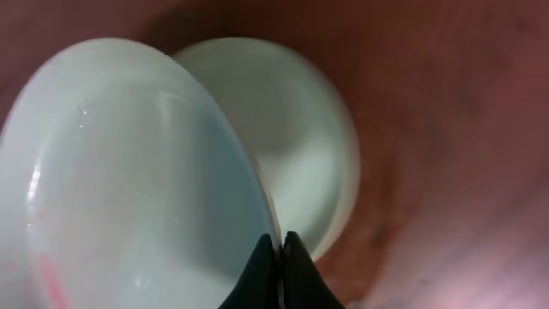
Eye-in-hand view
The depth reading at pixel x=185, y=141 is 11.0 cm.
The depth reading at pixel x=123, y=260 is 12.9 cm.
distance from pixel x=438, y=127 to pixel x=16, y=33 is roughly 43.8 cm
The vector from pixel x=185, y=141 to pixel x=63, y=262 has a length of 9.4 cm.
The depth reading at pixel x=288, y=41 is 20.8 cm.
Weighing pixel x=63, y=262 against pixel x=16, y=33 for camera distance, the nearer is pixel x=63, y=262.
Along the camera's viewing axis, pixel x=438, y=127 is 17.5 cm out.
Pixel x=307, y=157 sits 20.4 cm from the camera.
